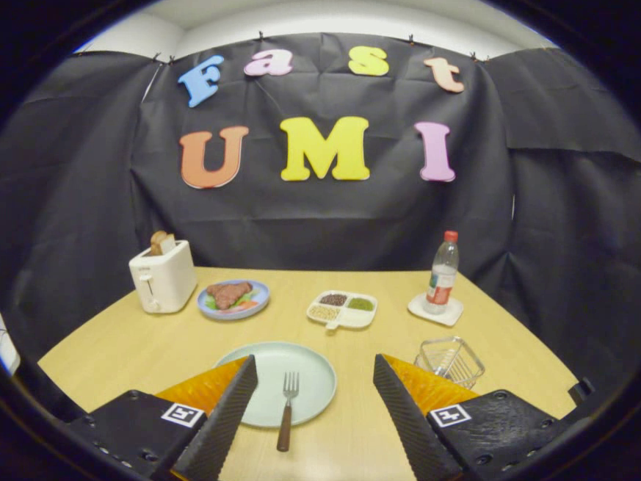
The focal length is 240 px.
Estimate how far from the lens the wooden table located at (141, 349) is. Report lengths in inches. 13.1 in
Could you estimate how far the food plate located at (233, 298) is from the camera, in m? 0.566 m
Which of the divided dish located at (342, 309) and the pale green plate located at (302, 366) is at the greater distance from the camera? the divided dish
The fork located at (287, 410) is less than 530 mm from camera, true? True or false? true
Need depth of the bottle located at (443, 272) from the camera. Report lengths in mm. 499 mm
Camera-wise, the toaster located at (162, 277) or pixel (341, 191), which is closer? the toaster located at (162, 277)
